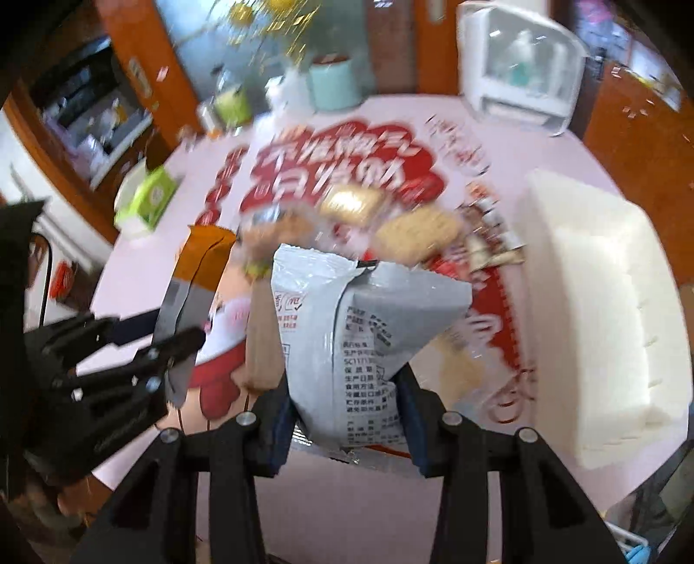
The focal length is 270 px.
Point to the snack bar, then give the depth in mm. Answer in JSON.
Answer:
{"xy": [195, 278], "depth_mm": 158}

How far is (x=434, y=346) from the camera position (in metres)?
0.223

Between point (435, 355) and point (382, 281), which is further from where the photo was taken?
point (435, 355)

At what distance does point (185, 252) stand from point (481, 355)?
263 millimetres

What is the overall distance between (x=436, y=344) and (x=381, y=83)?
69.8 cm

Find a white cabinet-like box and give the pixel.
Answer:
(521,65)

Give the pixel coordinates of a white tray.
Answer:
[599,304]

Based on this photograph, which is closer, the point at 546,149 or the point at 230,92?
the point at 546,149

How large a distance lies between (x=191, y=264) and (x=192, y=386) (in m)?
0.182

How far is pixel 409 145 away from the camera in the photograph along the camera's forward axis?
0.406 metres

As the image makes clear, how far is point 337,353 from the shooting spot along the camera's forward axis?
0.089 m

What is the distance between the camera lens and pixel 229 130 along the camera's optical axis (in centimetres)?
53.9

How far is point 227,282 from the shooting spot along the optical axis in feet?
1.062

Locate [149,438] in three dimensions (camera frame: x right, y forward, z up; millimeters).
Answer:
(-260, 239, -184)

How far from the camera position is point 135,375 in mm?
98

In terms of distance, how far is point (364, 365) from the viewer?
0.090m

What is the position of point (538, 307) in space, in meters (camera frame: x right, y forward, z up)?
(0.201, 0.227, -0.009)

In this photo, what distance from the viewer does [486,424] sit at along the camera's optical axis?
0.209 meters

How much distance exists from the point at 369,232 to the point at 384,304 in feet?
0.801

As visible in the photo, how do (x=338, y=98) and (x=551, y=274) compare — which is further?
(x=338, y=98)
